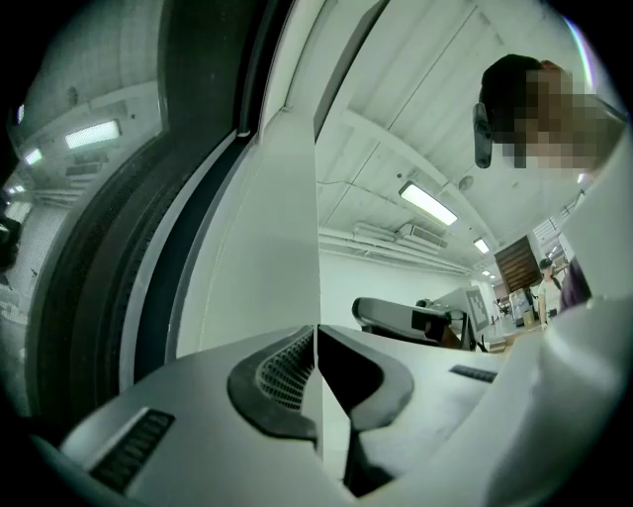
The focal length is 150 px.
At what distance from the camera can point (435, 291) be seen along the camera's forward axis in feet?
9.141

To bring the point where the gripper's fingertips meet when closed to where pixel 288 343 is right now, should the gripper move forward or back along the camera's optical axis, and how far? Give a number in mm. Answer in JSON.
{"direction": "back", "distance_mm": 31}

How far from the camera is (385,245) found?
2.182 m

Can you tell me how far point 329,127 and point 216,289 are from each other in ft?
4.165

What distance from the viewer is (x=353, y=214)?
6.591 feet

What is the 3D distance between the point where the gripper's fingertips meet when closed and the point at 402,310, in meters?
0.084

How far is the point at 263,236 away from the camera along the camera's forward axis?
0.945ft

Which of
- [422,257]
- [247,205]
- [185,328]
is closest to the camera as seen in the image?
[185,328]

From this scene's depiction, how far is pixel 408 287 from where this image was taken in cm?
254.2

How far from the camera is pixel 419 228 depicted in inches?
83.15

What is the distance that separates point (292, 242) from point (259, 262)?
0.080 m

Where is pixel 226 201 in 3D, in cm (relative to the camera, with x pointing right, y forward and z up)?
(-19.8, 29.0, 11.2)

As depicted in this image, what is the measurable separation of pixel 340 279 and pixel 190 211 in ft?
6.831

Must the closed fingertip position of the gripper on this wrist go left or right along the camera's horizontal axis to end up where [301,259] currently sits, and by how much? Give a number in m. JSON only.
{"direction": "left", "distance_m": 0.039}

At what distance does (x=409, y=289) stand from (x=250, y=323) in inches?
119.69

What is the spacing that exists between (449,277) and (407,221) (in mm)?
2694

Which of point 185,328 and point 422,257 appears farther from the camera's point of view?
point 422,257

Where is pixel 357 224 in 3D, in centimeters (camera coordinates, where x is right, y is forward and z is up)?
(59.4, 212.8, 41.2)

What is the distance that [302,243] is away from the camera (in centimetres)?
31.0

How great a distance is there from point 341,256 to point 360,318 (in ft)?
7.319

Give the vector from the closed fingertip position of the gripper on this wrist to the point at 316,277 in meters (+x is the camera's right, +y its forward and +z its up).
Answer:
(-0.008, 0.175, 0.004)

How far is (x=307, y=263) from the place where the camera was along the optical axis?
0.292 meters

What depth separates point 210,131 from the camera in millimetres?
204

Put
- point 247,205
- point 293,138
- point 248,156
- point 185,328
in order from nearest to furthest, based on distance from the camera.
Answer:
point 185,328
point 247,205
point 248,156
point 293,138

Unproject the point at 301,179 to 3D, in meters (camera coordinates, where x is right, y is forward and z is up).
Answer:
(-0.047, 0.411, 0.213)

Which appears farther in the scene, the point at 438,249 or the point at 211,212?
the point at 438,249

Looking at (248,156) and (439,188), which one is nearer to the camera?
(248,156)
